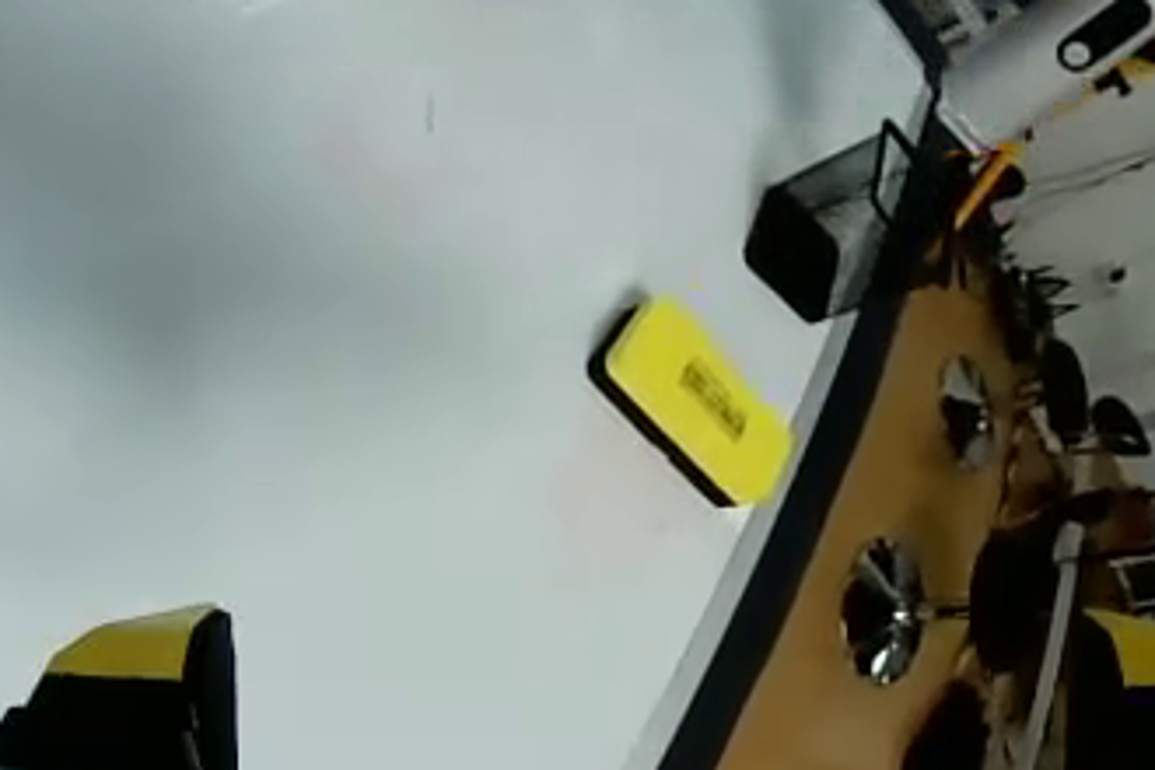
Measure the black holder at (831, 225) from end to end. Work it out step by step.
Physical size: about 10.7 cm
Edges: (789, 306), (852, 143)
Apparent size = sqrt((852 - 789)^2 + (306 - 143)^2) = 175 px
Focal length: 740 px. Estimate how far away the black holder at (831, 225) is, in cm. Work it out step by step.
Depth = focal length * physical size / apparent size = 740 * 10.7 / 175 = 45.2 cm
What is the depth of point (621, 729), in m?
0.295
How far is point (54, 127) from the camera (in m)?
0.207
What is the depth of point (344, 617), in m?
0.237
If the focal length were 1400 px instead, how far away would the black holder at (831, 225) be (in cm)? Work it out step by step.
Depth = focal length * physical size / apparent size = 1400 * 10.7 / 175 = 85.6 cm
